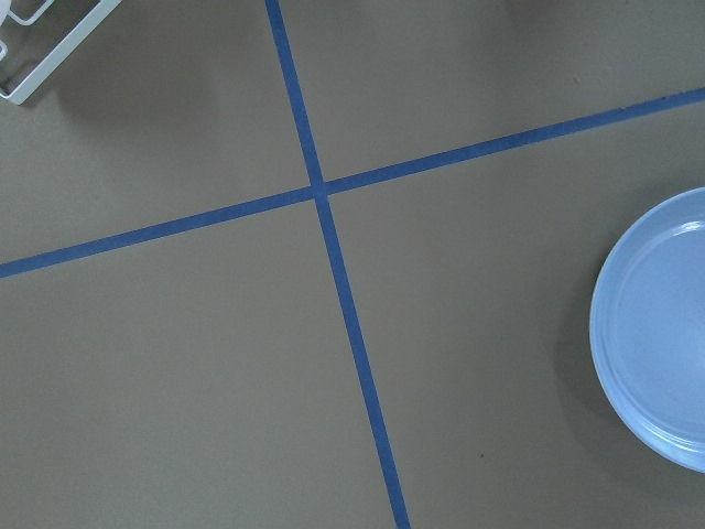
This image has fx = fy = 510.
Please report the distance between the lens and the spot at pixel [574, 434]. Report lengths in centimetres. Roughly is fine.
37 cm
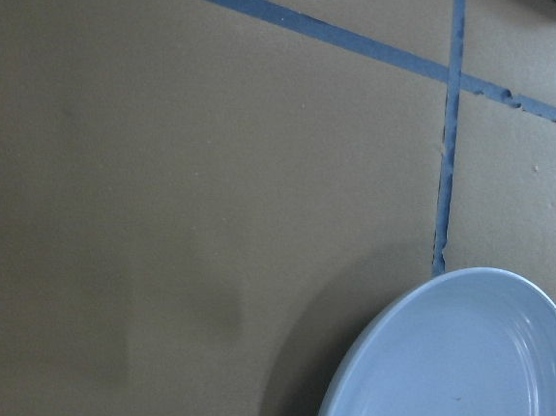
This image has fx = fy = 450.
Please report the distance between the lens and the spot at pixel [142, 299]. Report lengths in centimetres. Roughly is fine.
18 cm
